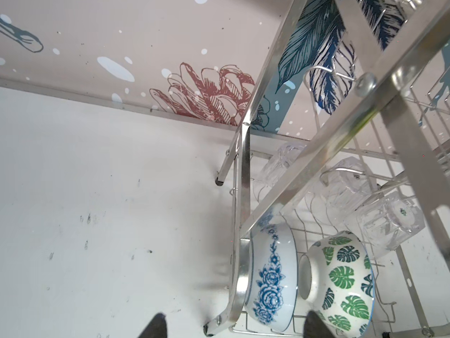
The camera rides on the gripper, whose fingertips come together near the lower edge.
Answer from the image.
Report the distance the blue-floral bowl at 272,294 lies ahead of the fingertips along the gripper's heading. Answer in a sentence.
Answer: Counting only the direction the gripper points, the blue-floral bowl at 272,294 is ahead of the jaw tips by 107 mm.
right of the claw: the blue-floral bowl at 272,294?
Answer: yes
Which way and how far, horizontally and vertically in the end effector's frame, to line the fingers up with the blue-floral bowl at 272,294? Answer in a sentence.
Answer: The alignment correction needed for the blue-floral bowl at 272,294 in gripper coordinates is 40 mm right and 112 mm down.
